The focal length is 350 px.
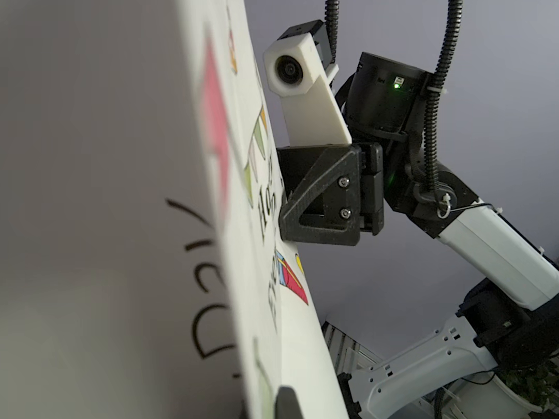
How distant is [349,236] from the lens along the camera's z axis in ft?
0.76

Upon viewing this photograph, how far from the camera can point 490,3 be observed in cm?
60.0

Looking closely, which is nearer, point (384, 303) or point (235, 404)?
point (235, 404)

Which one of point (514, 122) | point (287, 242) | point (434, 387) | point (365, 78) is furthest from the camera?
point (514, 122)

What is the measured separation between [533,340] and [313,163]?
36.4cm

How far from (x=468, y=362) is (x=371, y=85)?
1.196 feet

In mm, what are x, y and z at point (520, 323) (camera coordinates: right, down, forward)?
(276, 122, 416)

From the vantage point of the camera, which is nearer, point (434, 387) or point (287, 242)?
point (287, 242)

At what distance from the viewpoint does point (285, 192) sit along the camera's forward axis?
0.764 feet

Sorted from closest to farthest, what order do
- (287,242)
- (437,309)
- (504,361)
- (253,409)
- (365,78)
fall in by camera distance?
1. (253,409)
2. (287,242)
3. (365,78)
4. (504,361)
5. (437,309)

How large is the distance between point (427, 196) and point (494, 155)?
1.433 feet

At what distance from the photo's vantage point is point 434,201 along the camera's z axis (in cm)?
31.9

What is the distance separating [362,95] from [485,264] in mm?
232

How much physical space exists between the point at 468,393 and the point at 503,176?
0.46 m

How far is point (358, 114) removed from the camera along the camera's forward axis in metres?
0.29

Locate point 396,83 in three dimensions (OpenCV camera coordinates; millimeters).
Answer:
(90, -92, 277)

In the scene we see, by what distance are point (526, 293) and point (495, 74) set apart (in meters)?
0.39

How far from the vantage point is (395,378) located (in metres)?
0.49

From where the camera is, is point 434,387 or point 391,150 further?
point 434,387

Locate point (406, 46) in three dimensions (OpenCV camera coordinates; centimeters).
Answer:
(23.0, -27.9, 65.1)

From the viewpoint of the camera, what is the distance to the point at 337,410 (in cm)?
15.9

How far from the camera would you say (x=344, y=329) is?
867 mm

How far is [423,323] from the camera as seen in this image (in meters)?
0.80
